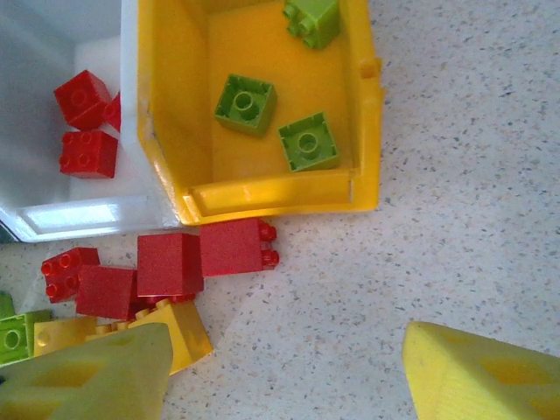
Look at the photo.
Q1. Need to align with the white bin seen at <53, 39>: what's my horizontal and vertical correction?
1) left: 7.1 in, up: 3.0 in
2) right: 7.1 in, up: 3.0 in
3) right: 7.1 in, down: 3.0 in
4) left: 7.1 in, down: 3.0 in
A1. 1)

Q2. Of the green lego seen at <308, 140> and the small green brick seen at <313, 19>, which is nearer to your fingertips?
1) the small green brick
2) the green lego
A2. 2)

Q3. What's the left-right separation from the fingertips to the yellow container seen at <220, 174>?
1) right: 1.8 in
2) left: 1.8 in
A3. 2)

